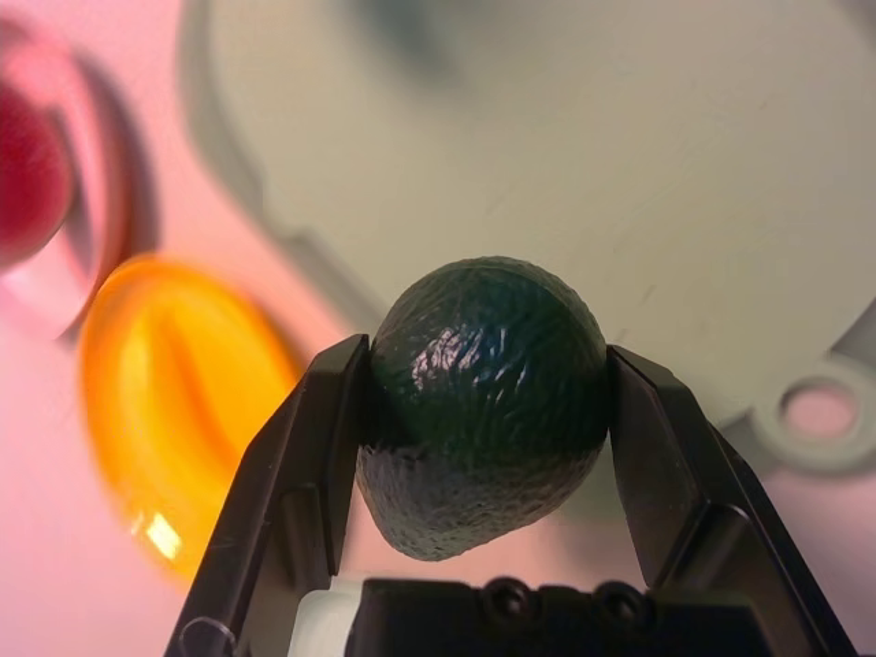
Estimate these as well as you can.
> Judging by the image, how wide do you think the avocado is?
5.0 centimetres
